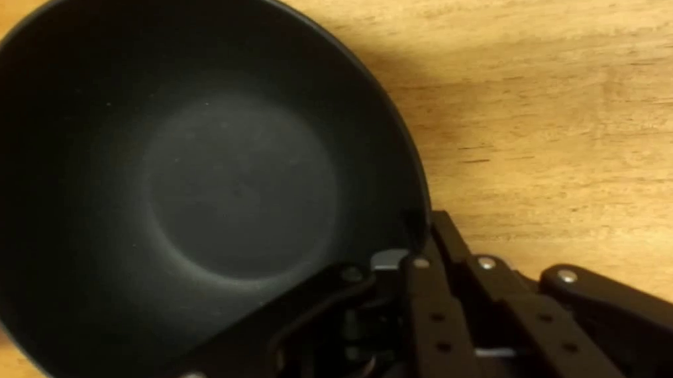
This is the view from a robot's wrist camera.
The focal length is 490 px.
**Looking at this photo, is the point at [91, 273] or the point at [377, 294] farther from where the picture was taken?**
I'd go with the point at [91, 273].

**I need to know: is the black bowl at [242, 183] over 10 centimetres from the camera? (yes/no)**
Yes

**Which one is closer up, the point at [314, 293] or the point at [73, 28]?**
Pretty sure it's the point at [314, 293].

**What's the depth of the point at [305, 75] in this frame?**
About 17.9 centimetres from the camera.

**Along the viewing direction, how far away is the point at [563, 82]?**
The camera is 20.2 centimetres from the point at [563, 82].

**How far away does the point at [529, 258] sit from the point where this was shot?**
About 22.6 centimetres from the camera.

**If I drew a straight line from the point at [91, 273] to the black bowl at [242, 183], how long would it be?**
~7.4 centimetres

